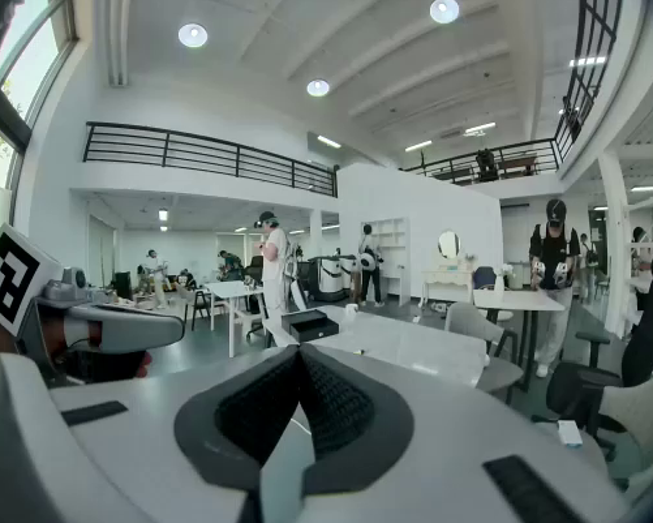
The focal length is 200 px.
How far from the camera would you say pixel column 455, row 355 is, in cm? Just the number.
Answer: 73.5
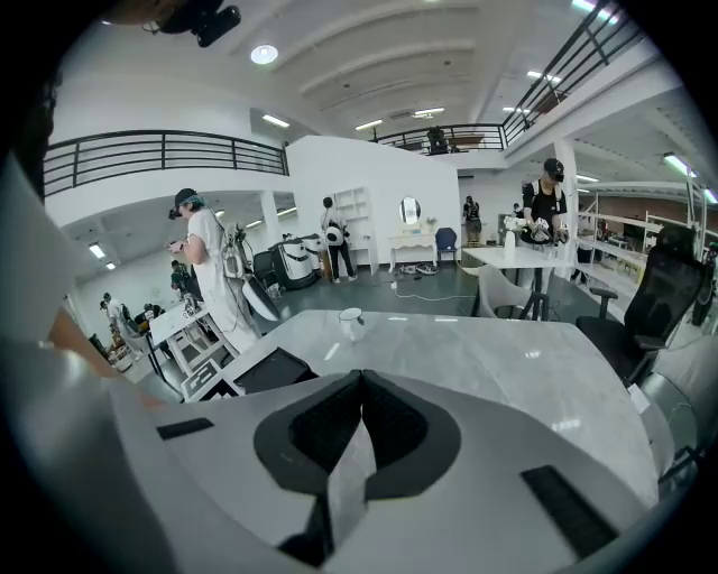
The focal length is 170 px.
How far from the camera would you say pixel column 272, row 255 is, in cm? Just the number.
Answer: 300.9
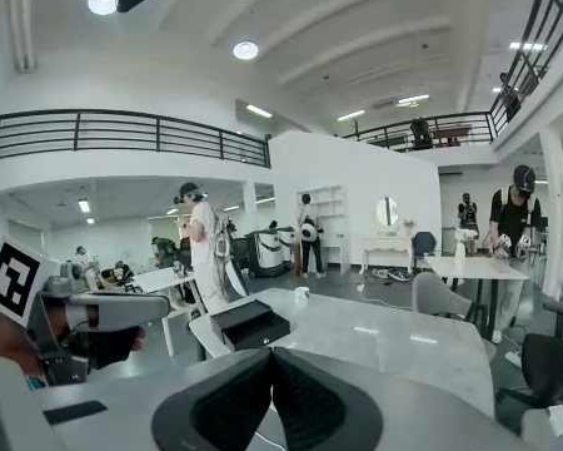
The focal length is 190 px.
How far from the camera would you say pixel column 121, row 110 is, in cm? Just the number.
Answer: 263.0
